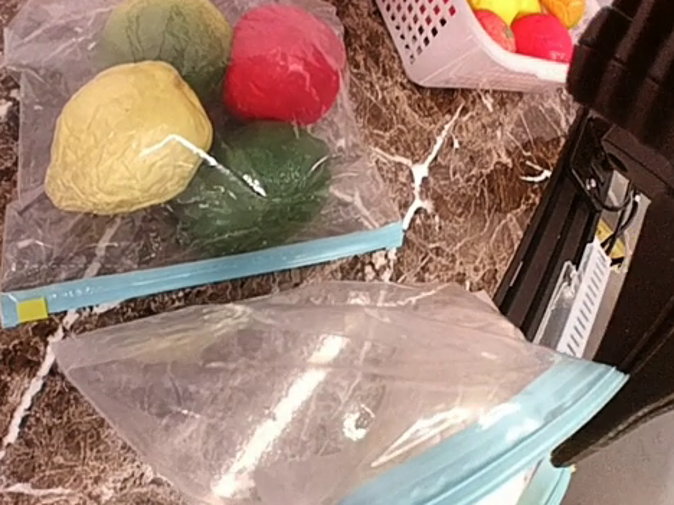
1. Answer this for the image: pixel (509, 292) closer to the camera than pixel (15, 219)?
no
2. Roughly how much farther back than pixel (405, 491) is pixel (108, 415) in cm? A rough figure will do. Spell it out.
fourteen centimetres
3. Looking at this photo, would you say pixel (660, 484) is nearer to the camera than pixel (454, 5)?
no
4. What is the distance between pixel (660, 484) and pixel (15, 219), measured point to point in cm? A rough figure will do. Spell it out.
seventy centimetres
